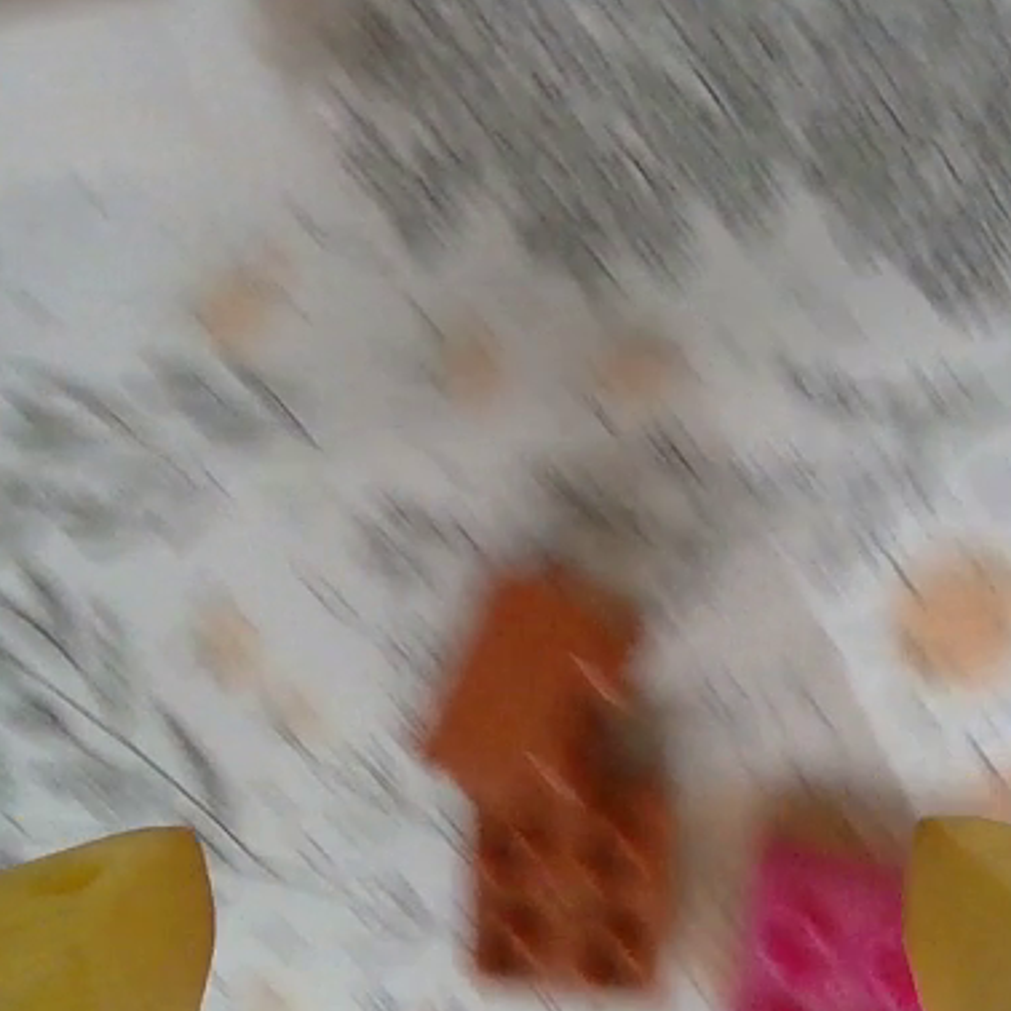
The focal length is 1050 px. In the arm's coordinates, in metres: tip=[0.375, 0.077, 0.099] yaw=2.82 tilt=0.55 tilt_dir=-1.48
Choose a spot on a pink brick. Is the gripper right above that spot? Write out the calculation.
Pink brick: at (833, 974)
Going straight down, the gripper lands at: (673, 717)
Gap right in the picture ≈ 0.026 m
Gap up in the picture ≈ -0.033 m
Picture right, in the arm's axes = (cos(yaw), sin(yaw)) = (cos(2.82), sin(2.82)) = (-0.949, 0.316)
Picture up, in the arm's axes = (-sin(yaw), cos(yaw)) = (-0.316, -0.949)
Move = gap right * picture right + gap up * picture up = 0.026 * (-0.949, 0.316) + (-0.033) * (-0.316, -0.949) = (-0.014, 0.040) m
Goal = tip + move = (0.375, 0.077) + (-0.014, 0.040) = (0.361, 0.117) m
Length of the move = sqrt((-0.014)^2 + 0.040^2) = 0.042 m
Lined up (within 0.02 m)? 0.042 >= 0.02, so no
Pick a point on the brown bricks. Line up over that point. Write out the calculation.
Brown bricks: at (544, 779)
Going straight down, the gripper lands at: (673, 717)
Gap right in the picture ≈ -0.015 m
Gap up in the picture ≈ -0.004 m
Picture right, in the arm's axes = (cos(yaw), sin(yaw)) = (cos(2.82), sin(2.82)) = (-0.949, 0.316)
Picture up, in the arm's axes = (-sin(yaw), cos(yaw)) = (-0.316, -0.949)
Move = gap right * picture right + gap up * picture up = -0.015 * (-0.949, 0.316) + (-0.004) * (-0.316, -0.949) = (0.015, -0.001) m
Goal = tip + move = (0.375, 0.077) + (0.015, -0.001) = (0.390, 0.076) m
Length of the move = sqrt(0.015^2 + (-0.001)^2) = 0.015 m
Already lined up (within 0.02 m)? 0.015 < 0.02, so yes
